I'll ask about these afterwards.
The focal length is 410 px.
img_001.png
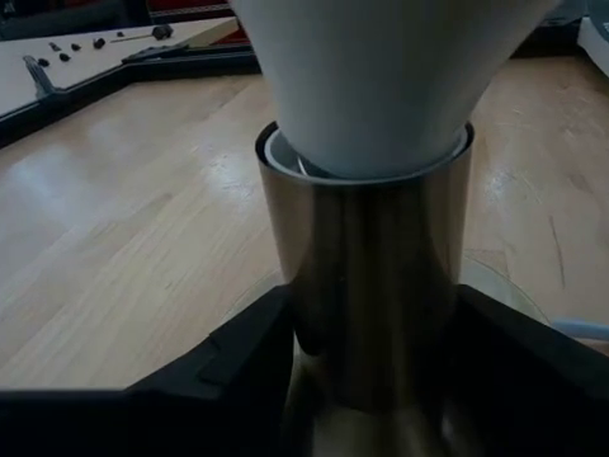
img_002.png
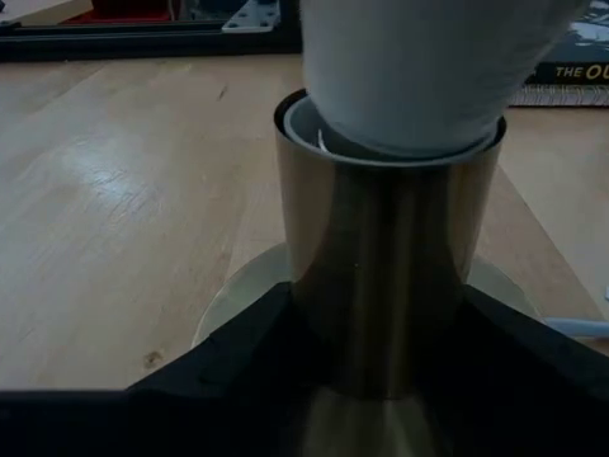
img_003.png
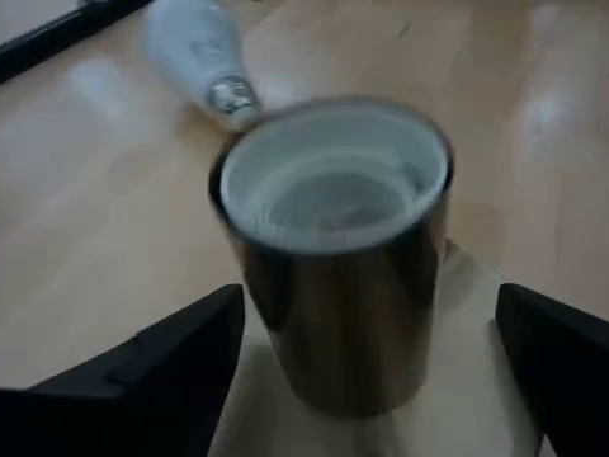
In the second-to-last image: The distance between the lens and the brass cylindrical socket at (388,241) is 6.9 cm.
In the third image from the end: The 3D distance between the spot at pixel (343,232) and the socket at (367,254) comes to 0.6 cm.
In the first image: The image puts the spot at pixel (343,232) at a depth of 7.0 cm.
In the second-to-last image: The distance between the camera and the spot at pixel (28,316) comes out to 15.9 cm.
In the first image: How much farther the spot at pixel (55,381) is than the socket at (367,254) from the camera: 6.4 cm.
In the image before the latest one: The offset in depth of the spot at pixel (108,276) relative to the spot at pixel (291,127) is 10.3 cm.
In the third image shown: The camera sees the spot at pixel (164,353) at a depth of 6.9 cm.
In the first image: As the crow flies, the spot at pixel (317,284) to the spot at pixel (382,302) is 1.3 cm.
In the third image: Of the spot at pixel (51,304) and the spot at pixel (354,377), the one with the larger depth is the spot at pixel (51,304).
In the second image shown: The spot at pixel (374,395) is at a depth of 9.6 cm.
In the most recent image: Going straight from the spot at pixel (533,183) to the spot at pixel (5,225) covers 24.1 cm.
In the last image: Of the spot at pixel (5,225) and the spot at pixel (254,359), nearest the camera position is the spot at pixel (254,359).
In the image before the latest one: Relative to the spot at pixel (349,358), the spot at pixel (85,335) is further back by 6.0 cm.
